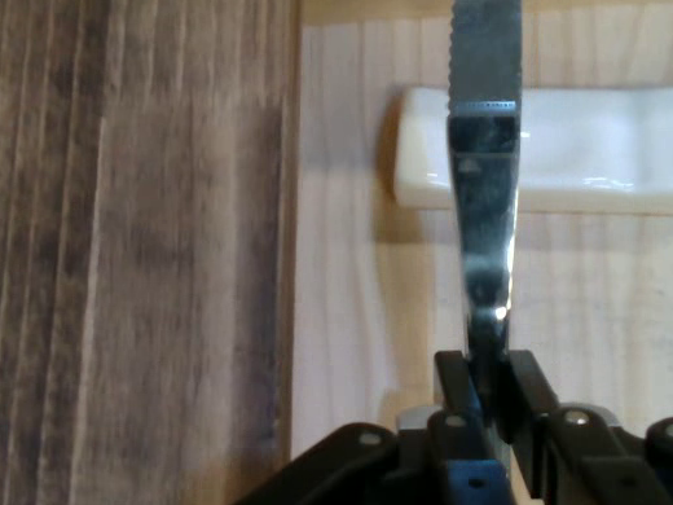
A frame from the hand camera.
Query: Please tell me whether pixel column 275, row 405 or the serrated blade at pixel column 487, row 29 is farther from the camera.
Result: pixel column 275, row 405
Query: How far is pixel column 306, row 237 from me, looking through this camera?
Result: 11.9 inches
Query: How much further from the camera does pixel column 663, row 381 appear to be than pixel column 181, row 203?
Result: 3.0 inches
